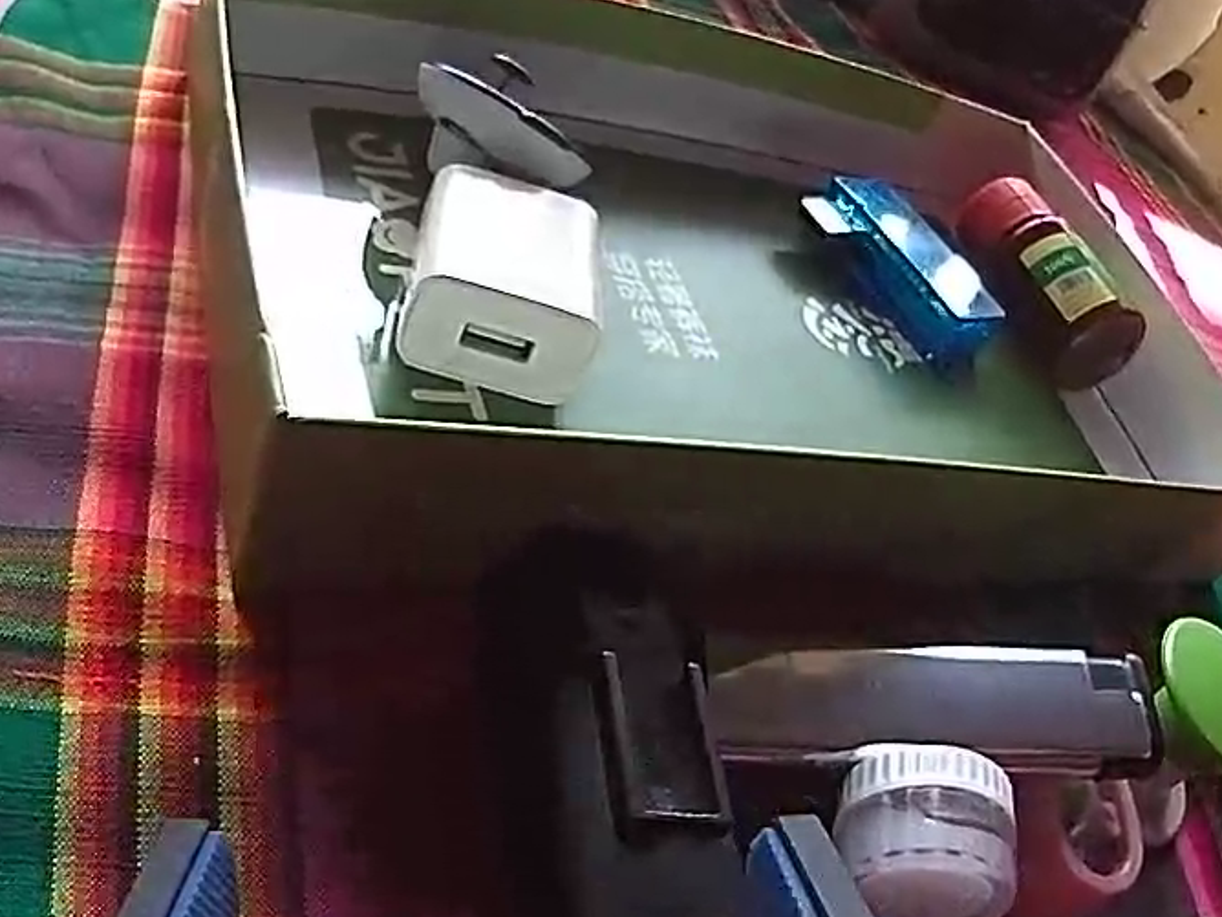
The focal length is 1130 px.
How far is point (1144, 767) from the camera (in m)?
0.155
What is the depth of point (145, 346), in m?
0.182
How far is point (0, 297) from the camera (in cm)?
17.9
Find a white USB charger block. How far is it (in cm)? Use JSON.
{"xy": [502, 295], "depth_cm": 18.3}
